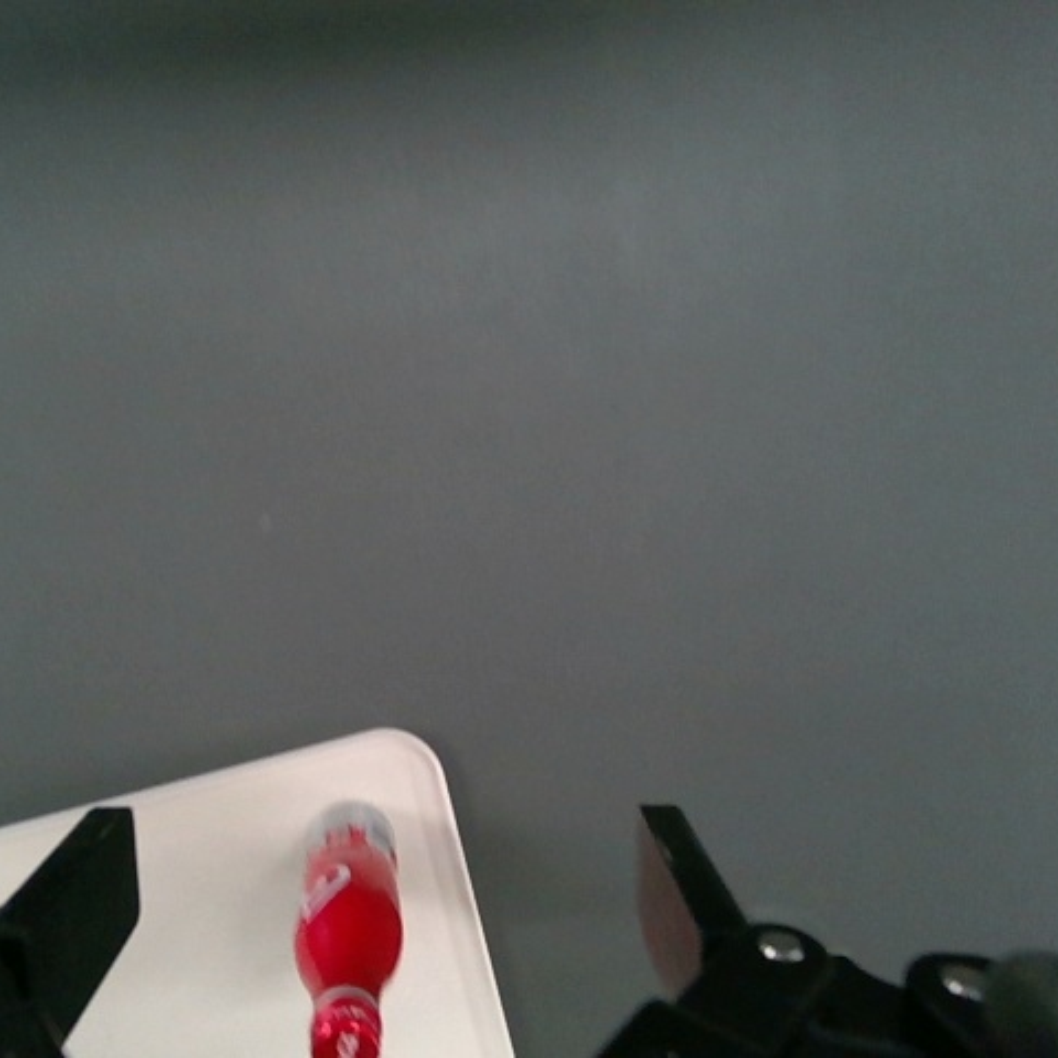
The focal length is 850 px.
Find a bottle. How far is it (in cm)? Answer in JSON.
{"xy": [349, 913], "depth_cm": 40.2}
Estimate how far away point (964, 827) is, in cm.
54.3
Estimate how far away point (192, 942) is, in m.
0.497
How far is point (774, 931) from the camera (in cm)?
9.5
